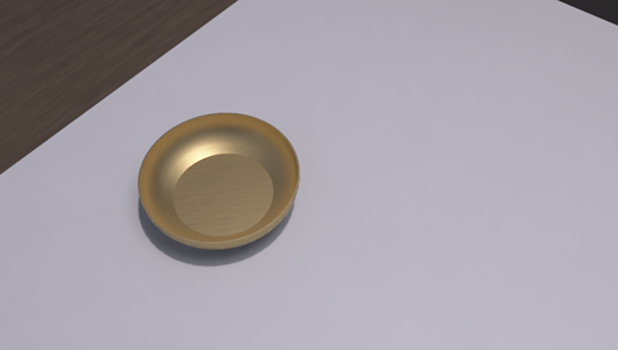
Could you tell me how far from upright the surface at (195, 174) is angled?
90 deg.
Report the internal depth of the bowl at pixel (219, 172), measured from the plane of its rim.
2.9 cm.
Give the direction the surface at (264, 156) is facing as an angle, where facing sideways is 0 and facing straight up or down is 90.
59 deg.
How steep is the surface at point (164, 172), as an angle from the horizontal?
38 deg.
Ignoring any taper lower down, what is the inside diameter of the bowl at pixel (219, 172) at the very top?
12.8 cm.
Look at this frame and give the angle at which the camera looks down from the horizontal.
54 deg.
